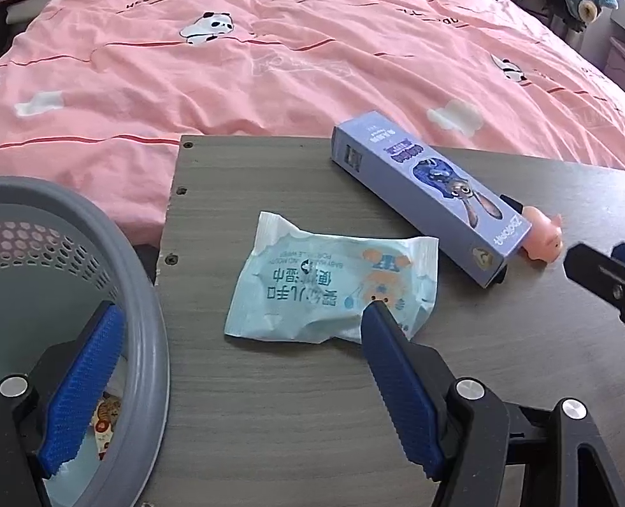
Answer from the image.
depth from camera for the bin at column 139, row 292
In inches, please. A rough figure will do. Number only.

7

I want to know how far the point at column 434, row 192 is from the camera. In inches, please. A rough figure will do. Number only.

9

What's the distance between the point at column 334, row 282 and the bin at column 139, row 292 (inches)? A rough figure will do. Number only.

4

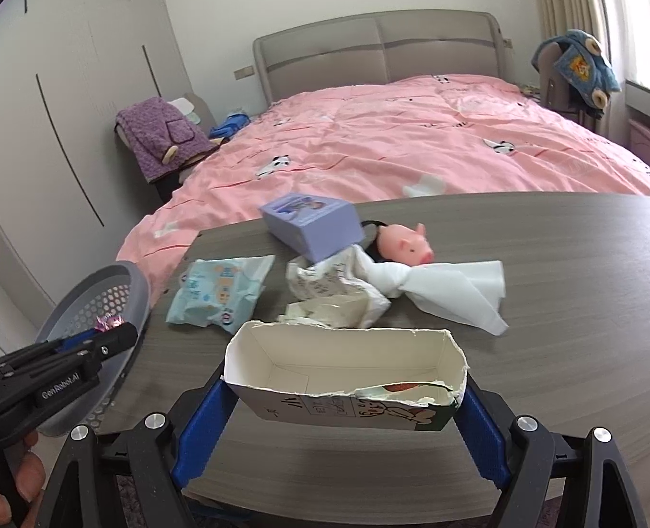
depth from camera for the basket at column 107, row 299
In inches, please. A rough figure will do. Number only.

15

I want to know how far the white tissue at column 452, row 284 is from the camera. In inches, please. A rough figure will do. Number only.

7

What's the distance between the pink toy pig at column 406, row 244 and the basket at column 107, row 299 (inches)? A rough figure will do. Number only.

18

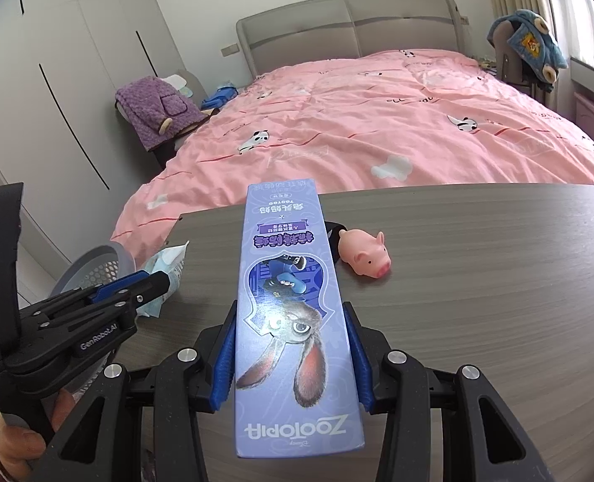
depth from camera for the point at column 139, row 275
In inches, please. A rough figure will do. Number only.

7

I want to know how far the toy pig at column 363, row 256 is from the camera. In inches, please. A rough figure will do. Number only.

8

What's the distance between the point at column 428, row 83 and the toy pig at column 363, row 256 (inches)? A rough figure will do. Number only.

40

